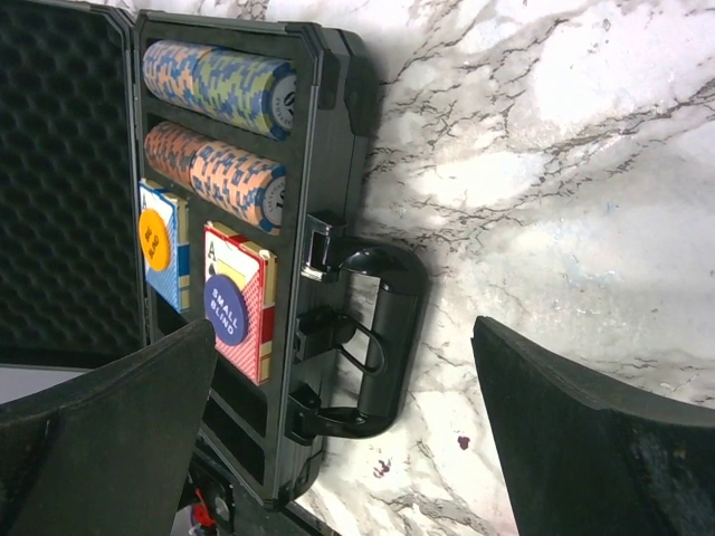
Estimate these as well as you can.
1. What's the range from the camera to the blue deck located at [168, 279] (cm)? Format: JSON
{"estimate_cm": 34.6}
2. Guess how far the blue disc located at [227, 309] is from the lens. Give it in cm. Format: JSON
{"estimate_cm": 28.1}
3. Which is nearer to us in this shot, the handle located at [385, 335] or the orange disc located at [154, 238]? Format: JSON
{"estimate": "handle"}
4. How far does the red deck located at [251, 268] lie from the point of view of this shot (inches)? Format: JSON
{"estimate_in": 10.2}
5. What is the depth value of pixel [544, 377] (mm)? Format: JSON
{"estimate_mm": 90}
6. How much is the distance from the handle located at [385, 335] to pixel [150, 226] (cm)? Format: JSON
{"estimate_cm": 21.2}
